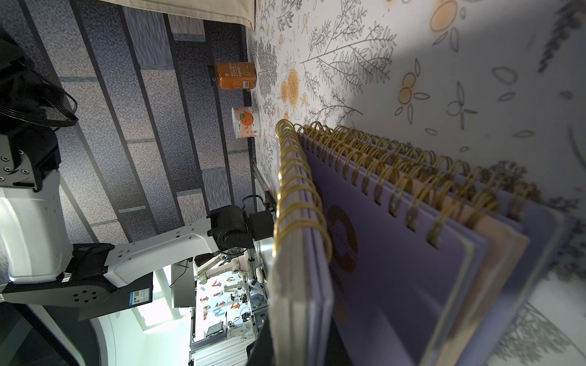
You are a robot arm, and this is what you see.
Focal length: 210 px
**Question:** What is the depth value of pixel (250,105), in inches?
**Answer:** 25.3in

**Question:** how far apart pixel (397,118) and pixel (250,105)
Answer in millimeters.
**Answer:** 582mm

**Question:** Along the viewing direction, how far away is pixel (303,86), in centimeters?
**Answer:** 25.7cm

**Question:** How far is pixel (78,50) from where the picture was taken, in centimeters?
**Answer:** 47.6cm

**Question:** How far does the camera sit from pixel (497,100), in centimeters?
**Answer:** 8.6cm

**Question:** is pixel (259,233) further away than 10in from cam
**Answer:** Yep

